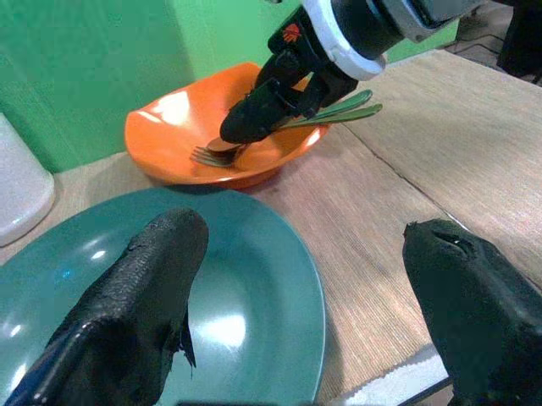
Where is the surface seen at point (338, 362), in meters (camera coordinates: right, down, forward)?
(0.038, 0.090, 0.196)

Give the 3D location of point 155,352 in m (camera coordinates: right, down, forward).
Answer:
(-0.023, 0.030, 0.070)

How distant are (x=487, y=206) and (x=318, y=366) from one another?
0.182 meters

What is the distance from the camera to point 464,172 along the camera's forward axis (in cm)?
28.8

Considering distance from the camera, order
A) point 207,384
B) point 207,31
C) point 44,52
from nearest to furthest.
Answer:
point 207,384, point 44,52, point 207,31

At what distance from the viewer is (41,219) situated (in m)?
0.323

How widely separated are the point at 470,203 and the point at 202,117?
261mm

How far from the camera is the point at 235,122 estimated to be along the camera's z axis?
276 mm

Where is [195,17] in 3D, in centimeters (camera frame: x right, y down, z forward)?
(-7.5, -18.4, 33.6)

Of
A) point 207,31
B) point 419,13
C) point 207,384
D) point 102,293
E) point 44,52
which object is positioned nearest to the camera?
point 102,293

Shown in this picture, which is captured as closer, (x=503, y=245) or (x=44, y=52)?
(x=503, y=245)

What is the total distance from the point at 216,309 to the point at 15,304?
0.136 m

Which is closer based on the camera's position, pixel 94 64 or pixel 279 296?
pixel 279 296

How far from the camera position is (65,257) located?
0.256m

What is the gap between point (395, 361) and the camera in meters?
0.192

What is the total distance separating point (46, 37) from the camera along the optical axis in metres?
0.300

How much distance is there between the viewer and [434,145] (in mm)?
319

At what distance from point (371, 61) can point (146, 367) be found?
7.49 inches

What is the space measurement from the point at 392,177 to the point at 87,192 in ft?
0.961

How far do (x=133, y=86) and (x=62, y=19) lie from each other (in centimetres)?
7.8

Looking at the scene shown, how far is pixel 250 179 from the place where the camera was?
27.1 cm

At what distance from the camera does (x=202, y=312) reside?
22.9cm

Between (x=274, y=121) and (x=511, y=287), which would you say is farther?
(x=274, y=121)
